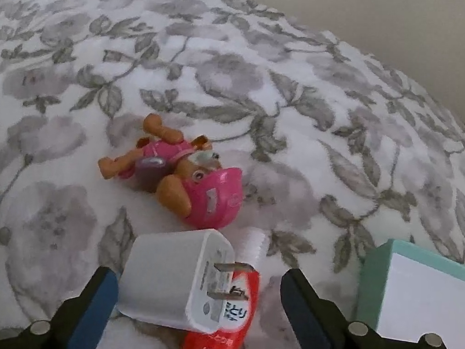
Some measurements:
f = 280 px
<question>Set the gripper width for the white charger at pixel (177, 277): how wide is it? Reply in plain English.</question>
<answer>The true width of the white charger at pixel (177, 277) is 5 cm.</answer>
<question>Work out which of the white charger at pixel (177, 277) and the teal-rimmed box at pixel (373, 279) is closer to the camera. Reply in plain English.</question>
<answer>Between the teal-rimmed box at pixel (373, 279) and the white charger at pixel (177, 277), the nearer to the camera turns out to be the white charger.</answer>
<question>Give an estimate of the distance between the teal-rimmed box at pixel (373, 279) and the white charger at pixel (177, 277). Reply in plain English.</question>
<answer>The 3D distance between the teal-rimmed box at pixel (373, 279) and the white charger at pixel (177, 277) comes to 11 cm.</answer>
